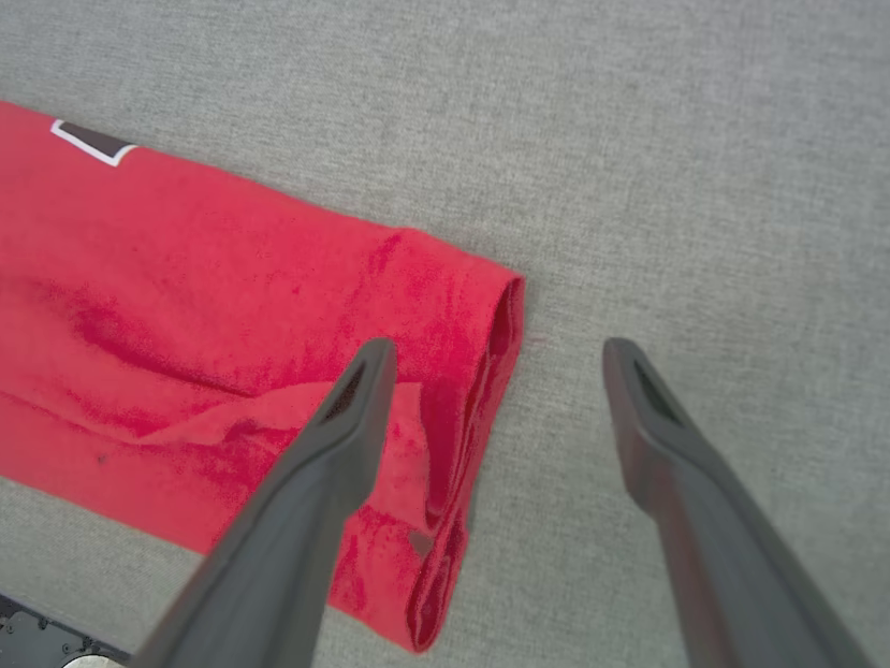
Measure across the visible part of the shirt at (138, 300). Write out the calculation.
True size: about 12.4 cm
Endpoints: (76, 503), (182, 159)
Apparent size = sqrt((182 - 76)^2 + (503 - 159)^2) = 360 px
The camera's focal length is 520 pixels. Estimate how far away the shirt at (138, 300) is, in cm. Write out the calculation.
Distance = focal length * true size / apparent size = 520 * 12.4 / 360 = 17.9 cm
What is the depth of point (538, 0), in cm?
17.7
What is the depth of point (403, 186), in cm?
17.3
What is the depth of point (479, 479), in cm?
16.2
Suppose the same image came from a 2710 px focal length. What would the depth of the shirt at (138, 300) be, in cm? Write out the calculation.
Distance = focal length * true size / apparent size = 2710 * 12.4 / 360 = 93.3 cm
